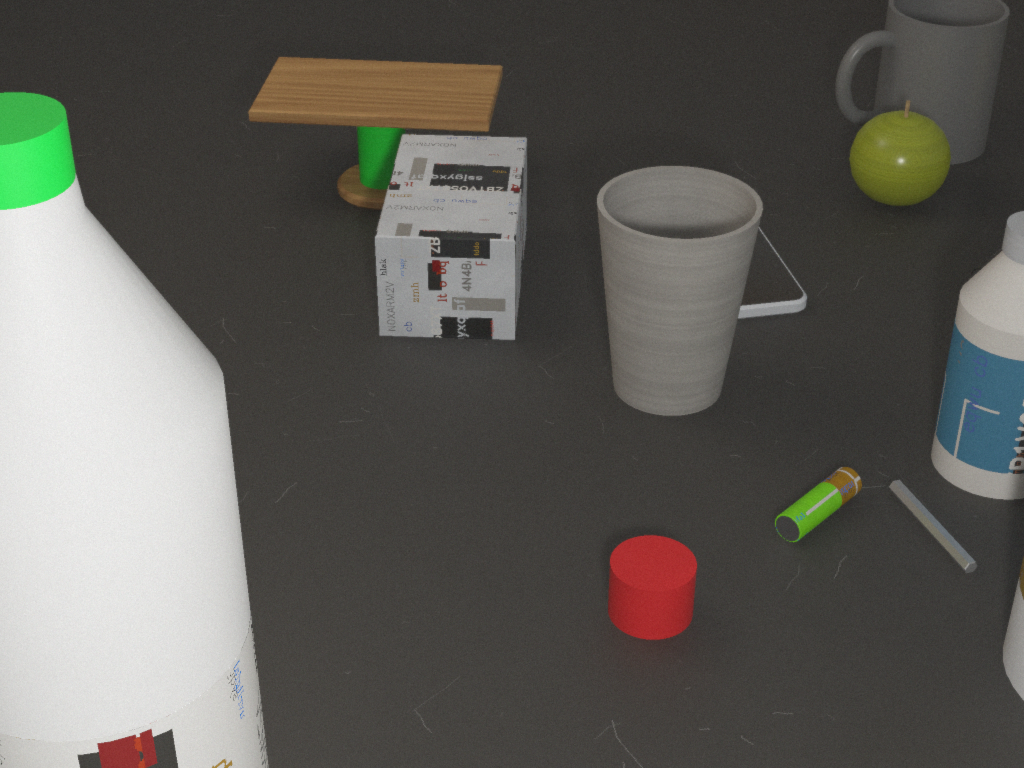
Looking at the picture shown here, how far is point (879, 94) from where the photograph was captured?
1.069 m

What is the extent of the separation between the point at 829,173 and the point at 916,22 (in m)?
0.108

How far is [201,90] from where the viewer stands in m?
1.158

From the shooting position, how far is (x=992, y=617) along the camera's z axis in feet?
2.277

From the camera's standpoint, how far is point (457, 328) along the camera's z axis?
87.6cm

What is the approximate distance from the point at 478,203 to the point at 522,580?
24.9 cm

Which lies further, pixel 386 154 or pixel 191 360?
pixel 386 154

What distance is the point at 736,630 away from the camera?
687mm

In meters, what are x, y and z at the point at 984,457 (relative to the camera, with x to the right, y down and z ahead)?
(0.220, 0.034, 0.754)

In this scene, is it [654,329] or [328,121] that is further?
[328,121]

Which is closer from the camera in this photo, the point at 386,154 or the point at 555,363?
the point at 555,363

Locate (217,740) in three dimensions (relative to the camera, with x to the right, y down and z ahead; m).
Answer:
(-0.082, 0.099, 0.450)

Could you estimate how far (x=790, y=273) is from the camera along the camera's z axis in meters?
0.925

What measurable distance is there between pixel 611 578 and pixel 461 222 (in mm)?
255

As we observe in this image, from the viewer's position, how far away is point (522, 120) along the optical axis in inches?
43.97

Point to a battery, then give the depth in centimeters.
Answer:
(818, 504), 73.8 centimeters

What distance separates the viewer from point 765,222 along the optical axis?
99.3cm

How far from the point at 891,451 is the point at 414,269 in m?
0.263

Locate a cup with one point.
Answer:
(674, 281)
